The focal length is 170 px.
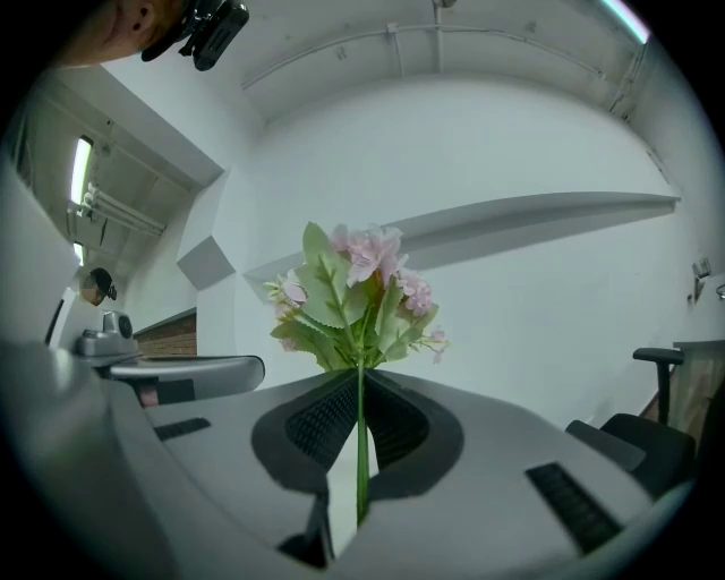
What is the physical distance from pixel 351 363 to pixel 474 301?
631 millimetres

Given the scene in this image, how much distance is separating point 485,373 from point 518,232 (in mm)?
607

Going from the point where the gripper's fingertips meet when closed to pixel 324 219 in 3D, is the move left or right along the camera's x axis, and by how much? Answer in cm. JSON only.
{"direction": "left", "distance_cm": 14.8}

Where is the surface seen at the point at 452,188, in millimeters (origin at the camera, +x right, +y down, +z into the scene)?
(331, -367, 543)

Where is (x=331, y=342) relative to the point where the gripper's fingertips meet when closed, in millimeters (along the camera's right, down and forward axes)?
(-15, -14, 8)

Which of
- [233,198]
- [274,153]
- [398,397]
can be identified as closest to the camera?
[398,397]

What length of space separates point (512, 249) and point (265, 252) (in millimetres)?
1062

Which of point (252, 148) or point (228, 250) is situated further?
point (252, 148)

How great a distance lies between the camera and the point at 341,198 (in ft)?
2.131

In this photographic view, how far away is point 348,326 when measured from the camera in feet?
0.367

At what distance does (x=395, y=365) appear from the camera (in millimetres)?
595

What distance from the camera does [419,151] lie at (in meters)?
0.624

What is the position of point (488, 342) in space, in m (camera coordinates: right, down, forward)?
(0.460, 0.205, 0.531)

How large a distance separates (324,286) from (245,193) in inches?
42.84

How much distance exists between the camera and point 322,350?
0.383 feet

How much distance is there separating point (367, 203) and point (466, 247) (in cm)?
43.6

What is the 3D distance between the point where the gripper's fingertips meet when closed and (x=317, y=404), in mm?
43

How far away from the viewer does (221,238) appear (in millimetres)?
625

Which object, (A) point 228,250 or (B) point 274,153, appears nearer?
(A) point 228,250

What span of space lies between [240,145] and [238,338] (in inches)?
49.84

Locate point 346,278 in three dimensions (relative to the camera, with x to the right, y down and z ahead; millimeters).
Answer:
(-12, -6, 113)

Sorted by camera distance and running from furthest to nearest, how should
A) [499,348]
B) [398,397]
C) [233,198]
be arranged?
[233,198]
[499,348]
[398,397]

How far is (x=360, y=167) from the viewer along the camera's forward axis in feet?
2.208

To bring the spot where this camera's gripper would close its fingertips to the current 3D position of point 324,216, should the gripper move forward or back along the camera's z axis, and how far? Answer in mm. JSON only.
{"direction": "forward", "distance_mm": 541}

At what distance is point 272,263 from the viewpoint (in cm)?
67.5

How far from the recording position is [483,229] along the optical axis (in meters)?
0.628

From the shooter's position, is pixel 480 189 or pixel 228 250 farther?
pixel 228 250
